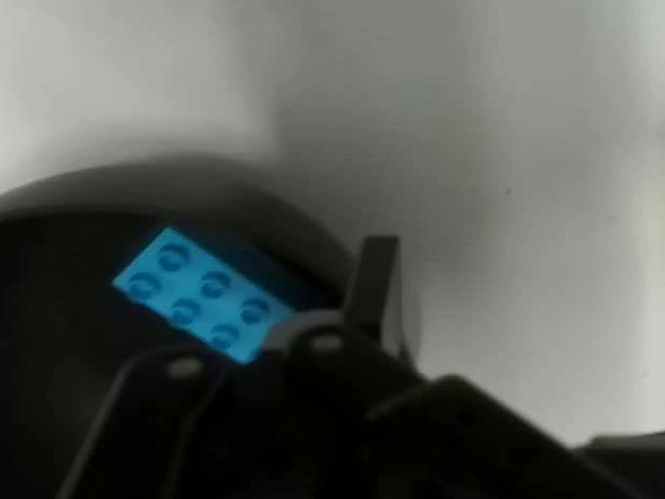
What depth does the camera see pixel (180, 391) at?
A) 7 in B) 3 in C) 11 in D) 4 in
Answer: D)
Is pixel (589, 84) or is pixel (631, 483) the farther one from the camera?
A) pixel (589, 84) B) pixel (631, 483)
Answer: A)
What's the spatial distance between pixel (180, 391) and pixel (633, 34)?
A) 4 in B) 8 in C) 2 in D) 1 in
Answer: B)
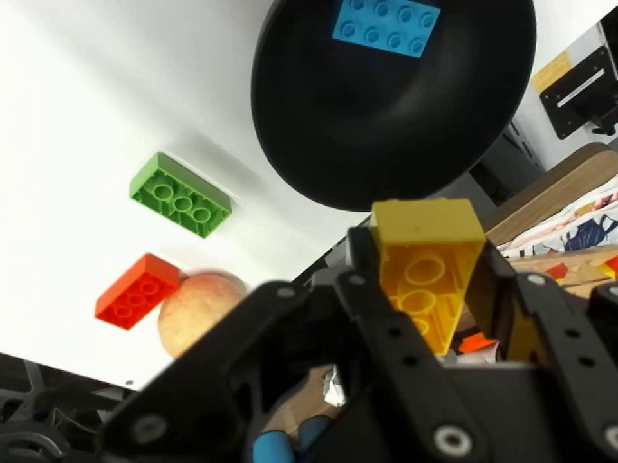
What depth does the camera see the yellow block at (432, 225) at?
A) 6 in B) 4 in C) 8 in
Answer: A)
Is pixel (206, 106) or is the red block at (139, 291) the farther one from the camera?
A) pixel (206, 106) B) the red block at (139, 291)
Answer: B)
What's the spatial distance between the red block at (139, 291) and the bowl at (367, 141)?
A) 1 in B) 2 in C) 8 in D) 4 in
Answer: C)
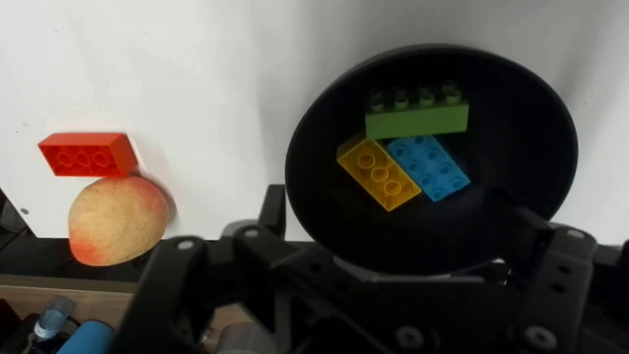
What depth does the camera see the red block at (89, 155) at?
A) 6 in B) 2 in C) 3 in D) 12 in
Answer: D)
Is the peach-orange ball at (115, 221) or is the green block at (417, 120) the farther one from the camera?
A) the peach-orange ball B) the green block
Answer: A)
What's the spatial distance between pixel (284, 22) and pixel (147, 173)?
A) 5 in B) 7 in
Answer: B)
